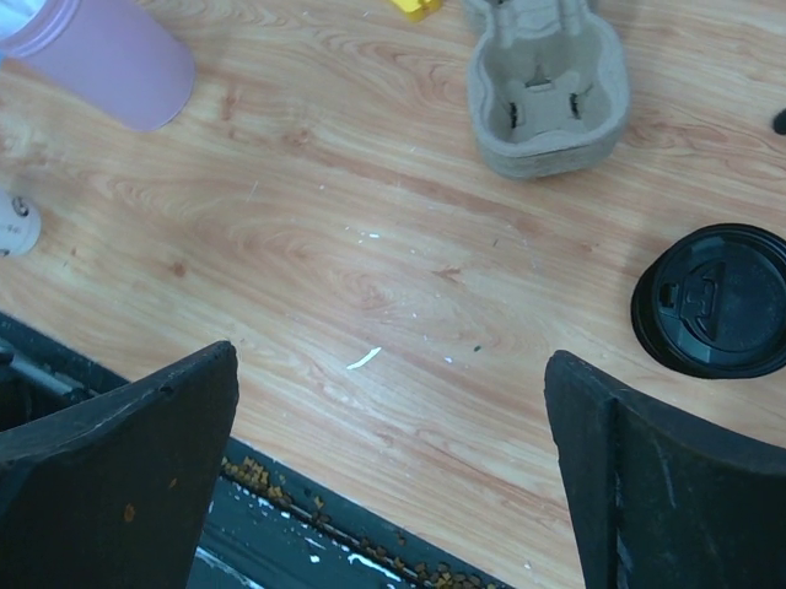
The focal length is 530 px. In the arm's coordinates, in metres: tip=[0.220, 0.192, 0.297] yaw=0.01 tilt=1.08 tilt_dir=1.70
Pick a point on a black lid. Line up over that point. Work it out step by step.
Black lid: at (725, 295)
Spot straight below the gripper: (490, 378)
Offset right in the image ≈ 0.152 m
Offset up in the image ≈ 0.047 m
Image right, in the arm's axes = (cos(yaw), sin(yaw)) = (cos(0.01), sin(0.01)) = (1.000, 0.010)
Image up, in the arm's axes = (-sin(yaw), cos(yaw)) = (-0.010, 1.000)
Move = offset right * image right + offset up * image up = 0.152 * (1.000, 0.010) + 0.047 * (-0.010, 1.000) = (0.152, 0.049) m
Target = tip + move = (0.220, 0.192) + (0.152, 0.049) = (0.372, 0.241) m
Length of the move = sqrt(0.152^2 + 0.049^2) = 0.160 m
Lined up already (within 0.02 m)? 0.160 >= 0.02, so no
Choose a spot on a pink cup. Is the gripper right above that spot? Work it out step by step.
Pink cup: at (92, 43)
Spot straight below the gripper: (490, 378)
Offset right in the image ≈ -0.304 m
Offset up in the image ≈ 0.273 m
Image right, in the arm's axes = (cos(yaw), sin(yaw)) = (cos(0.01), sin(0.01)) = (1.000, 0.010)
Image up, in the arm's axes = (-sin(yaw), cos(yaw)) = (-0.010, 1.000)
Move = offset right * image right + offset up * image up = -0.304 * (1.000, 0.010) + 0.273 * (-0.010, 1.000) = (-0.307, 0.270) m
Target = tip + move = (0.220, 0.192) + (-0.307, 0.270) = (-0.087, 0.462) m
Length of the move = sqrt((-0.307)^2 + 0.270^2) = 0.409 m
Lined up (within 0.02 m)? 0.409 >= 0.02, so no
